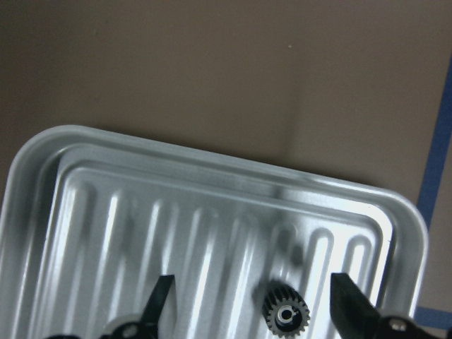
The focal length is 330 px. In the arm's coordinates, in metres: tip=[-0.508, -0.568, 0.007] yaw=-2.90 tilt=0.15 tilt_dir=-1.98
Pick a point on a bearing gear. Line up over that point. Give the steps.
Bearing gear: pixel (286, 311)
Where the gripper would land: (249, 283)
Offset right in the image ≈ 0.017 m
Offset up in the image ≈ -0.011 m
Image right, in the arm's axes = (cos(yaw), sin(yaw)) = (cos(-2.90), sin(-2.90)) = (-0.971, -0.239)
Image up, in the arm's axes = (-sin(yaw), cos(yaw)) = (0.239, -0.971)
Move = offset right × image right + offset up × image up = 0.017 × (-0.971, -0.239) + (-0.011) × (0.239, -0.971) = (-0.019, 0.007) m
New position = tip + move = (-0.508, -0.568) + (-0.019, 0.007) = (-0.527, -0.561) m
Length of the move = √((-0.019)² + 0.007²) = 0.02025 m
Lined up before the move (within 0.02 m)? 0.02025 ≥ 0.02, so no
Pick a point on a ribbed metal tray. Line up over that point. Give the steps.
Ribbed metal tray: pixel (109, 211)
Where the gripper would land: (249, 283)
Offset right in the image ≈ -0.070 m
Offset up in the image ≈ 0.039 m
Image right, in the arm's axes = (cos(yaw), sin(yaw)) = (cos(-2.90), sin(-2.90)) = (-0.971, -0.239)
Image up, in the arm's axes = (-sin(yaw), cos(yaw)) = (0.239, -0.971)
Move = offset right × image right + offset up × image up = -0.070 × (-0.971, -0.239) + 0.039 × (0.239, -0.971) = (0.077, -0.021) m
New position = tip + move = (-0.508, -0.568) + (0.077, -0.021) = (-0.431, -0.589) m
Length of the move = √(0.077² + (-0.021)²) = 0.080 m
Lined up before the move (within 0.02 m)? 0.080 ≥ 0.02, so no
